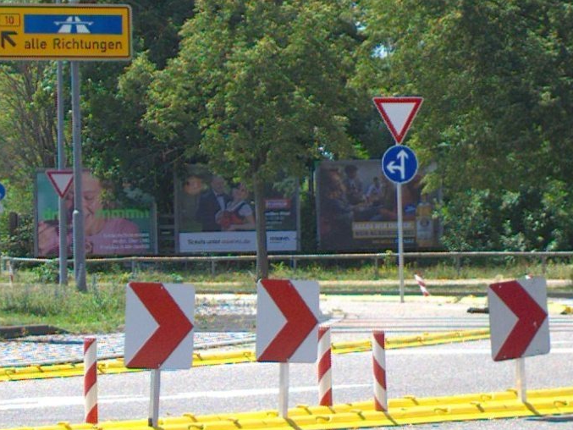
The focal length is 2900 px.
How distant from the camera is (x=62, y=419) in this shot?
726 inches

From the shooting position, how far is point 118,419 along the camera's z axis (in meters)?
18.6

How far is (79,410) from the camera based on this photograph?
1920 cm

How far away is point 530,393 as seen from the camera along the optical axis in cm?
2109

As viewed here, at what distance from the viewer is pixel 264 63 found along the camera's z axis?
69571 mm

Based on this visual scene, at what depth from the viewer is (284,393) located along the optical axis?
21.0 meters

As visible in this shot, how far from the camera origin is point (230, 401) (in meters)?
20.1

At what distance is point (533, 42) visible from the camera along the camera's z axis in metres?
61.8

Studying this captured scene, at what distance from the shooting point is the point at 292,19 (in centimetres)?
7106

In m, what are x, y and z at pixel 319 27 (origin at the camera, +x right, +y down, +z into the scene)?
(0.80, -4.57, 71.14)

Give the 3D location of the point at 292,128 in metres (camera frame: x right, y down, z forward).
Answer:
(0.14, -2.11, 71.33)
